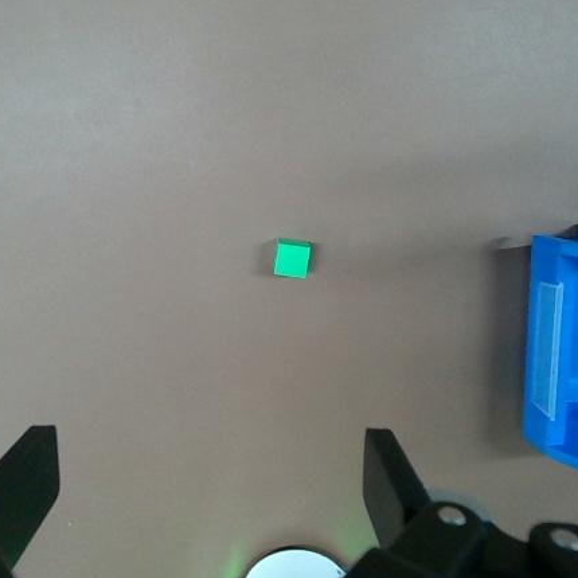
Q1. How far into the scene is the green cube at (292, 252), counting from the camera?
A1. 22.4 inches

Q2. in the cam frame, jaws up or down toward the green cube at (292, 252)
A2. up

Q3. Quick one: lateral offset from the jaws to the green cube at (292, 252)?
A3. 2.4 inches right

